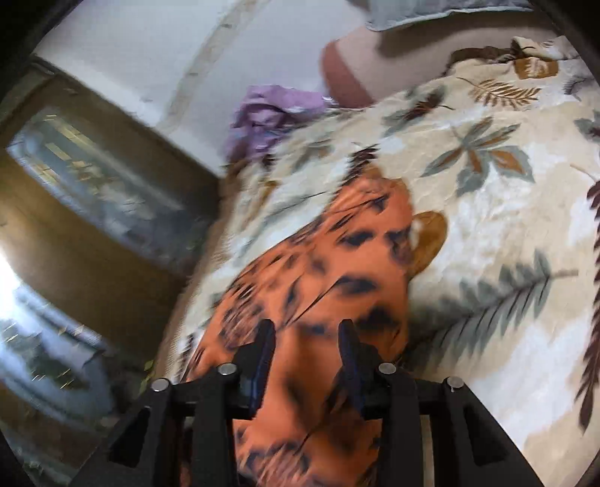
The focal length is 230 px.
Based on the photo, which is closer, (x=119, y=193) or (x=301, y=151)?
(x=301, y=151)

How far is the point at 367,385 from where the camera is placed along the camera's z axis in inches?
2.68

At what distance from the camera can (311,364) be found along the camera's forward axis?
115mm

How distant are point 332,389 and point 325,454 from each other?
0.125 feet

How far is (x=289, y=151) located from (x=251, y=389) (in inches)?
24.27

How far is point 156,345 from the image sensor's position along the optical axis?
82.4cm

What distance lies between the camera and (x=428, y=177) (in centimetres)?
24.2

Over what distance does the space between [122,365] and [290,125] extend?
3.681ft

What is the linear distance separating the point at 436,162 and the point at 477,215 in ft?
0.348

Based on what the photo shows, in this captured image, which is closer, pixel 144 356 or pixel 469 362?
pixel 469 362

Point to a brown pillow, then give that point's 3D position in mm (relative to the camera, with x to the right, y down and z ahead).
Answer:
(349,70), at (112, -475, 411)

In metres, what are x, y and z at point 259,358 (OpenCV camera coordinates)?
(-0.017, 0.037, 0.084)

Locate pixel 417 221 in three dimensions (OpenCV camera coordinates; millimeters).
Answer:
(123, -45, 226)

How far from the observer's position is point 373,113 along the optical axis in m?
0.410

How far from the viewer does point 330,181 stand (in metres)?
0.390

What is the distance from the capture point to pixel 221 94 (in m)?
0.777

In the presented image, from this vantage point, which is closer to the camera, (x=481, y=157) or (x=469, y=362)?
(x=469, y=362)

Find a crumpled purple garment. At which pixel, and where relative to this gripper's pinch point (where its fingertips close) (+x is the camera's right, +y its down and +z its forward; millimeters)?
(270, 112), offset (-94, -454, 402)

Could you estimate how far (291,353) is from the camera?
0.125 m

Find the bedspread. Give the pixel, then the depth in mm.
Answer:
(487, 209), 168 mm
